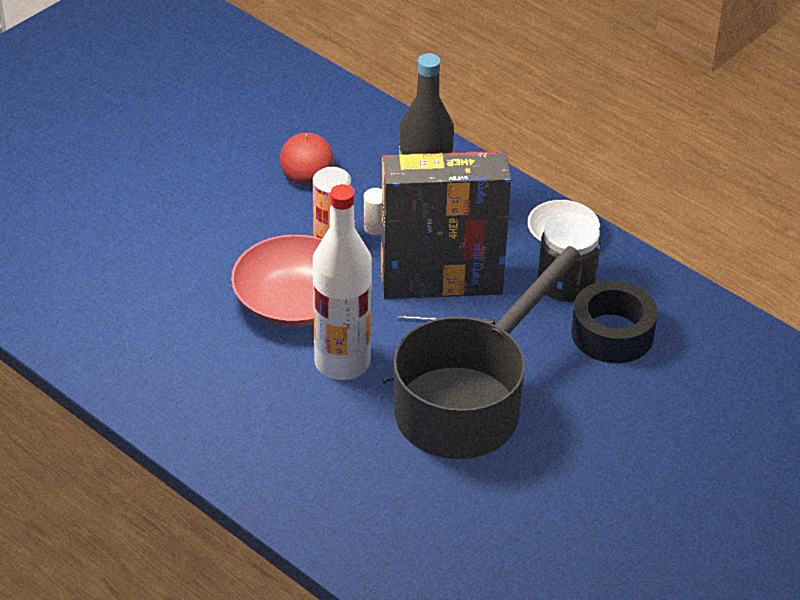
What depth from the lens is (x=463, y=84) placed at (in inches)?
164.56

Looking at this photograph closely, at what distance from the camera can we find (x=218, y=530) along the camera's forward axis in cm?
331.3

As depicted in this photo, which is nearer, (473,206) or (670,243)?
(473,206)

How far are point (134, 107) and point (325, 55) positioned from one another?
1.146m

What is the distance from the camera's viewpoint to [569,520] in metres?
2.561

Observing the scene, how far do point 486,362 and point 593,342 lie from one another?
0.150m

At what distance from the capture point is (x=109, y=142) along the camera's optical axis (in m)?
3.083

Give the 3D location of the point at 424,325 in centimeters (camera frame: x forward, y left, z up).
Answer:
(267.5, -3.2, -3.4)

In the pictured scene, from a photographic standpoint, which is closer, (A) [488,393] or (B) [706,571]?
(B) [706,571]

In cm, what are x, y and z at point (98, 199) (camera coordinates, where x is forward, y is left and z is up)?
(298.8, 44.4, 14.8)

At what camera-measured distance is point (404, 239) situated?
2769mm

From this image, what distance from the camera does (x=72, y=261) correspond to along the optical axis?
9.483 ft

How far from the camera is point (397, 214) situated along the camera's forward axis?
2.737 metres

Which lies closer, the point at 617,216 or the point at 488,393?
the point at 488,393

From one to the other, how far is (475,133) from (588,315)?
135.6 centimetres

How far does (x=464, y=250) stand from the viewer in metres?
2.792

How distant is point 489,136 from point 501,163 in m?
1.336
